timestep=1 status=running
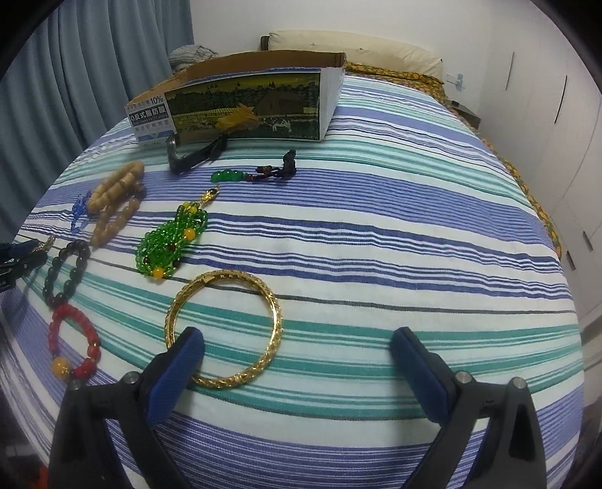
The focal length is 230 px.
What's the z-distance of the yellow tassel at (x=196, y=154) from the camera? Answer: 20.1 centimeters
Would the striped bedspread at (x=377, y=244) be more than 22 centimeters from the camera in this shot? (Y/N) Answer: N
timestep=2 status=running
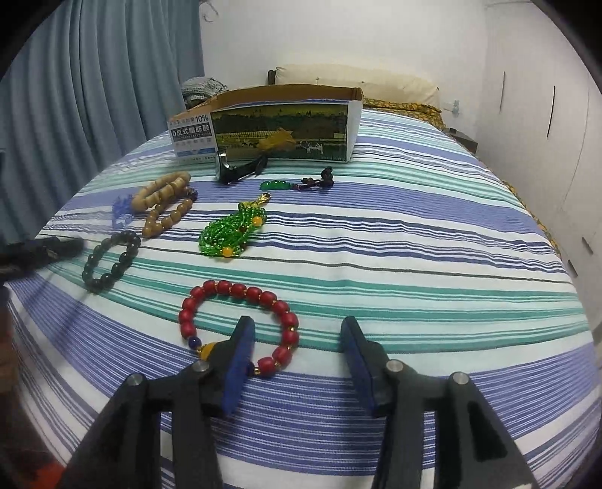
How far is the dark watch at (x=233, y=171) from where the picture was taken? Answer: 24.3 centimeters
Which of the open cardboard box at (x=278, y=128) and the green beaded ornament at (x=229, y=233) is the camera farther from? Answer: the open cardboard box
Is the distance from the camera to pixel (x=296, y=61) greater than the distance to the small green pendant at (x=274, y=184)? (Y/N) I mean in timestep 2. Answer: Y
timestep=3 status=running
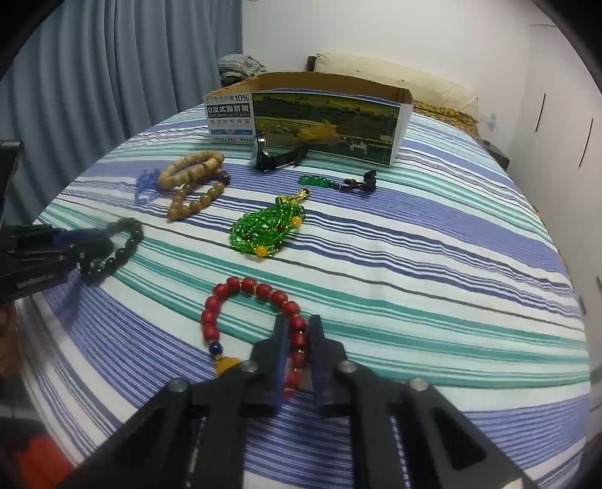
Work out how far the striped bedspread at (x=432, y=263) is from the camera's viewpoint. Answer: 15.4 centimeters
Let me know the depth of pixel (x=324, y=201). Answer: 20.2 centimeters
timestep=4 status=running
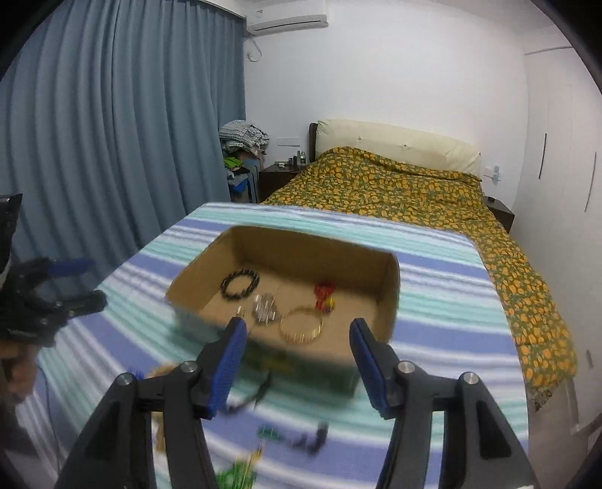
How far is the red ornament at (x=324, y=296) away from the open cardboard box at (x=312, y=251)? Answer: 7.6 centimeters
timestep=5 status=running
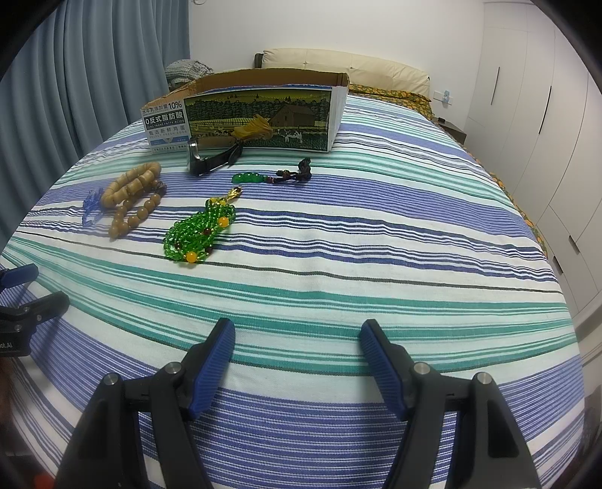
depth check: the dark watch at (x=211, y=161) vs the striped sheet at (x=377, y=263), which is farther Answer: the dark watch
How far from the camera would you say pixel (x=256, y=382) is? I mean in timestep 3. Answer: 7.3 centimeters
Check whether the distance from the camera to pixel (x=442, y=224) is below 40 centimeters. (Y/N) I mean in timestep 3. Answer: Y
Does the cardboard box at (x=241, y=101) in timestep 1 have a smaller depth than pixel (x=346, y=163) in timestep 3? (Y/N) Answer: Y
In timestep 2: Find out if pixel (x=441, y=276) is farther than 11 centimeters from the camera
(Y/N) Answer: Y
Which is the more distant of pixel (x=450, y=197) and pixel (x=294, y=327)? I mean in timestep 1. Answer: pixel (x=450, y=197)
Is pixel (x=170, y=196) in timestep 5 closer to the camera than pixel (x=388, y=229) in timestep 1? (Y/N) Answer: N
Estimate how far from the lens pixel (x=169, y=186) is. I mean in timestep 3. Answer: 21.1 centimeters
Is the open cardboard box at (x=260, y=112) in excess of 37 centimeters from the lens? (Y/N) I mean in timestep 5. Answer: N
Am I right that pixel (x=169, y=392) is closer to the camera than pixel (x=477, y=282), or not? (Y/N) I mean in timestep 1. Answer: Y
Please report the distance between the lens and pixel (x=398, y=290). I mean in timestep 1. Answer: 12.4 centimeters
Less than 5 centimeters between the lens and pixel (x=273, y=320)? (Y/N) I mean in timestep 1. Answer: N
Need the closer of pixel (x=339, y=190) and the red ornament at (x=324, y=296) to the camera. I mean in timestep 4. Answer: the red ornament at (x=324, y=296)
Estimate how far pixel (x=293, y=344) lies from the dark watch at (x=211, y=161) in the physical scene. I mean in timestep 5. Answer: 20.4 centimeters
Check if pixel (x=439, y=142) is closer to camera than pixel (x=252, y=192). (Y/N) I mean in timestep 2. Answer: N
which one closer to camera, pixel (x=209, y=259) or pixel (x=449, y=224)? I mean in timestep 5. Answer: pixel (x=209, y=259)
